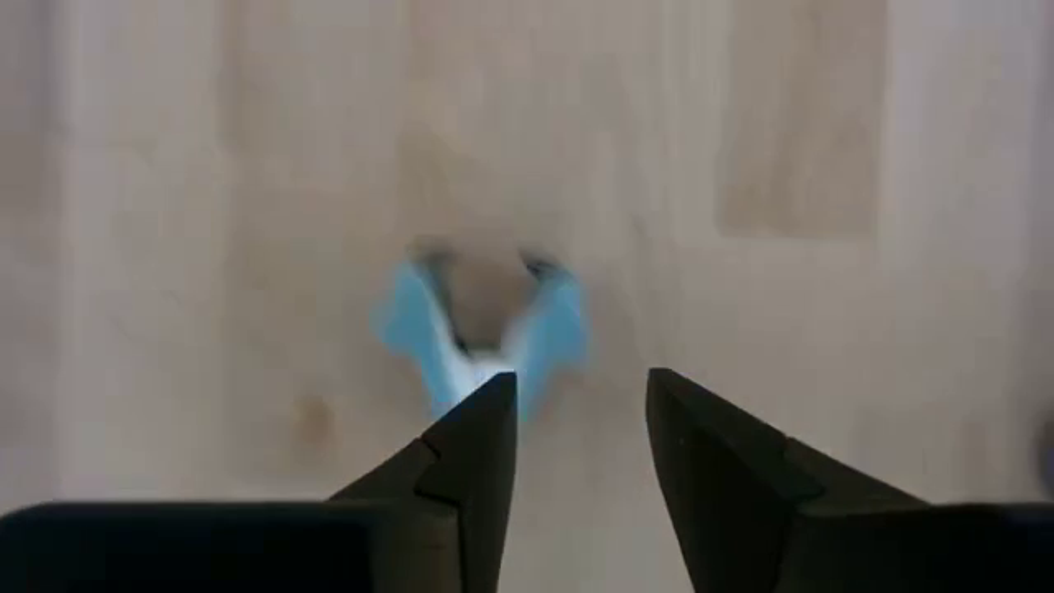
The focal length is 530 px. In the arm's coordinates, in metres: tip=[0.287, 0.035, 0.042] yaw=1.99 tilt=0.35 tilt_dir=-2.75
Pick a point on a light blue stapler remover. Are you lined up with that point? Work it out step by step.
Light blue stapler remover: pixel (549, 330)
Where the gripper would land: (563, 362)
Error right in the image ≈ -0.004 m
Error up in the image ≈ 0.010 m
Image right, in the arm's axes = (cos(yaw), sin(yaw)) = (cos(1.99), sin(1.99)) = (-0.407, 0.913)
Image up, in the arm's axes = (-sin(yaw), cos(yaw)) = (-0.913, -0.407)
Move = error right × image right + error up × image up = -0.004 × (-0.407, 0.913) + 0.010 × (-0.913, -0.407) = (-0.008, -0.008) m
New position = tip + move = (0.287, 0.035) + (-0.008, -0.008) = (0.279, 0.027) m
Length of the move = √((-0.008)² + (-0.008)²) = 0.011 m
Lined up (within 0.02 m)? 0.011 < 0.02, so yes
